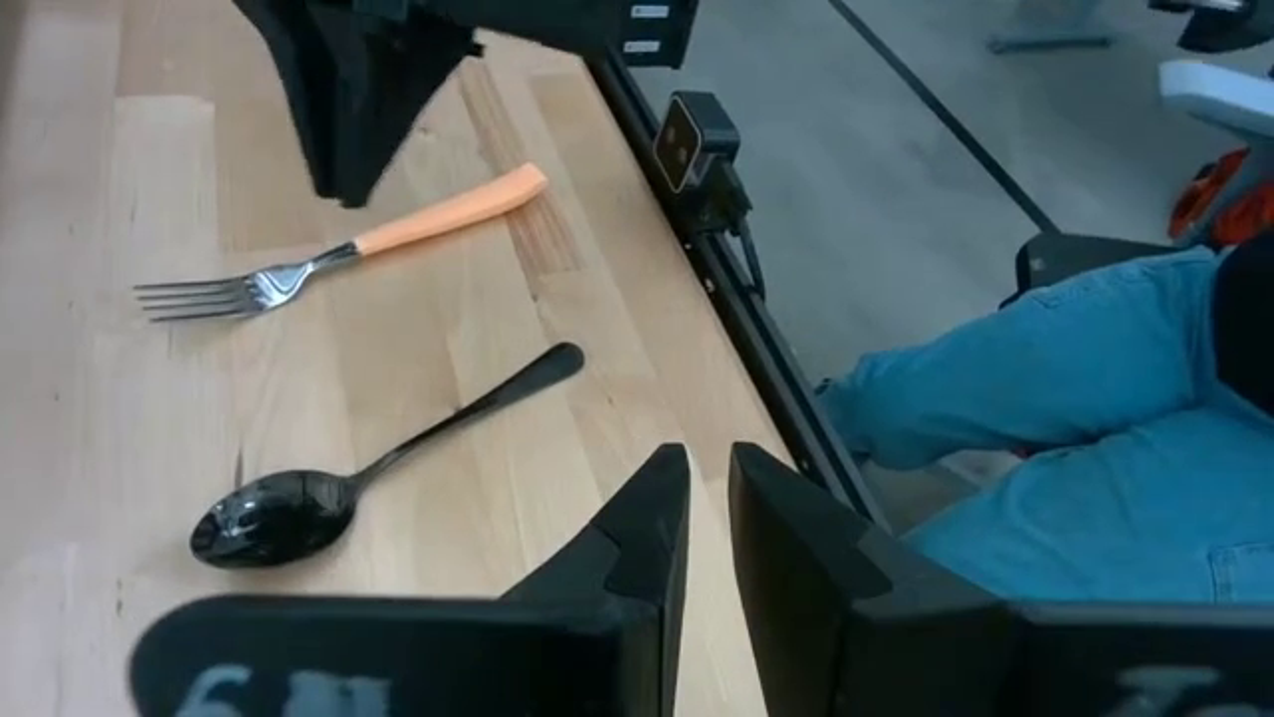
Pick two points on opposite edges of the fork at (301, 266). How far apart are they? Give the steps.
Actual size ≈ 20.3 cm
Endpoints: (151, 314), (540, 192)
Size in pixels = √((540 − 151)² + (314 − 192)²) = 408 px
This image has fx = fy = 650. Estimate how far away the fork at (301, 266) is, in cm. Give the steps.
Distance = focal length × actual size / size in pixels = 650 × 20.3 / 408 = 32.3 cm
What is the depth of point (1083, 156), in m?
2.173
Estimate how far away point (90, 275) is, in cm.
29.5
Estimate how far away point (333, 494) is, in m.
0.251
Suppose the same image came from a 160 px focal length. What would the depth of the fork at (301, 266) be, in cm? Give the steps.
Distance = focal length × actual size / size in pixels = 160 × 20.3 / 408 = 8.0 cm
